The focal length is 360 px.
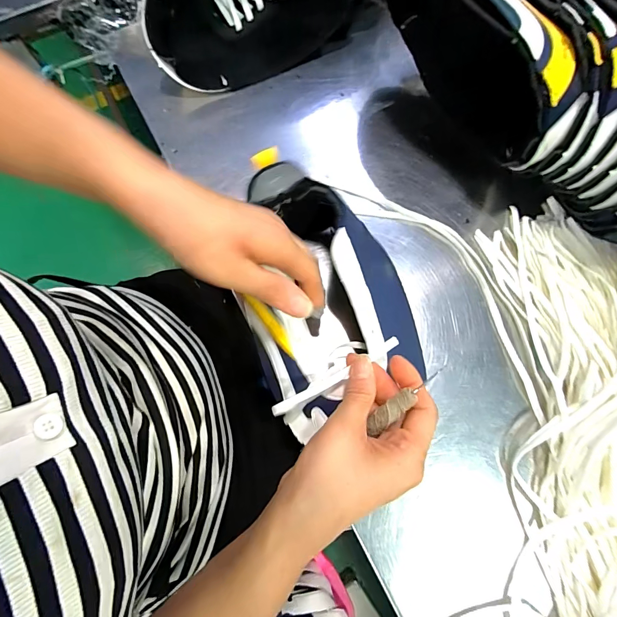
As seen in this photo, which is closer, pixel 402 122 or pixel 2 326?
pixel 2 326

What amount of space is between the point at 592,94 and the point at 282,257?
0.249 meters

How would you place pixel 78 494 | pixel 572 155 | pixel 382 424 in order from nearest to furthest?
pixel 78 494
pixel 382 424
pixel 572 155

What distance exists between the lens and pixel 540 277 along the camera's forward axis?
0.330 m

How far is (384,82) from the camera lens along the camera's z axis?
437mm

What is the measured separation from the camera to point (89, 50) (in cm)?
49.4

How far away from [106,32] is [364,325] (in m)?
0.522

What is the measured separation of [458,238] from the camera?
0.350 meters

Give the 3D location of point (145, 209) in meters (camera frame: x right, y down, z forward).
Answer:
(-0.092, -0.056, 0.203)

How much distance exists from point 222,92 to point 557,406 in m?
0.458

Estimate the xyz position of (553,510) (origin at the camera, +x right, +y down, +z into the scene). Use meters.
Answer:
(0.191, 0.157, 0.280)

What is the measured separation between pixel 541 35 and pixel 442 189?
0.137 metres

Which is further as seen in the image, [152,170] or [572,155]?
[572,155]

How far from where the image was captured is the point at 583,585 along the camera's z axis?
0.860 ft

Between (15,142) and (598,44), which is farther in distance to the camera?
(598,44)

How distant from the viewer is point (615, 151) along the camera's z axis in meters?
0.261

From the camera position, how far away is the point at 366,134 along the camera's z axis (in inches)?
15.31

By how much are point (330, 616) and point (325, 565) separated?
10.4 centimetres

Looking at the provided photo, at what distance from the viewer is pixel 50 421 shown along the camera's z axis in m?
0.169

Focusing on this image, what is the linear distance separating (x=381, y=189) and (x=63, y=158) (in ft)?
0.900

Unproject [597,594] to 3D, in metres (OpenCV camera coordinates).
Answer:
(0.204, 0.202, 0.254)

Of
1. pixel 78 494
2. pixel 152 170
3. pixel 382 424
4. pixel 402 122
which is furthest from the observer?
pixel 402 122

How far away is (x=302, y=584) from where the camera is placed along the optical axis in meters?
0.777
